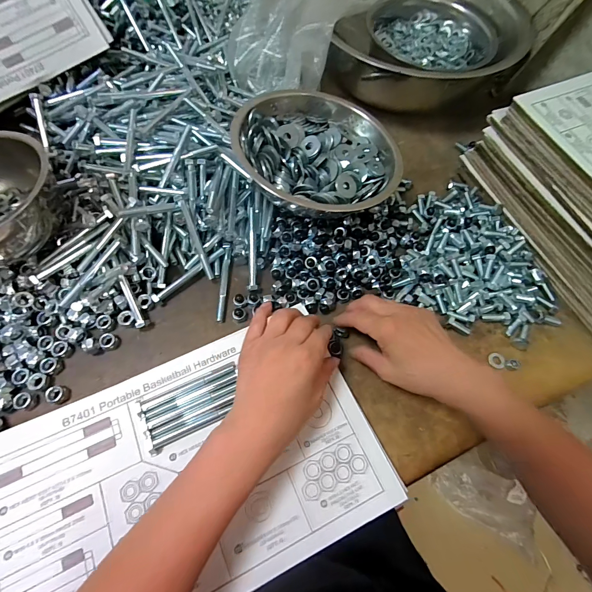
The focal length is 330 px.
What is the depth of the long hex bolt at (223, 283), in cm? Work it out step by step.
Opposite edges: (228, 243), (220, 323)
Real size ~ 10.2 cm
Size in the image = sqrt((228 - 220)**2 + (323 - 243)**2) = 80 px
Depth = focal length * real size / size in the image = 330 * 10.2 / 80 = 42.1 cm
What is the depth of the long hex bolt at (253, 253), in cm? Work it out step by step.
Opposite edges: (252, 206), (252, 291)
Real size ~ 10.8 cm
Size in the image = 291 - 206 = 85 px
Depth = focal length * real size / size in the image = 330 * 10.8 / 85 = 41.9 cm
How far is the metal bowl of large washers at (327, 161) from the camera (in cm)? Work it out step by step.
Opposite edges: (232, 151), (399, 152)
Real size ~ 21.6 cm
Size in the image = sqrt((399 - 232)**2 + (152 - 151)**2) = 167 px
Depth = focal length * real size / size in the image = 330 * 21.6 / 167 = 42.7 cm
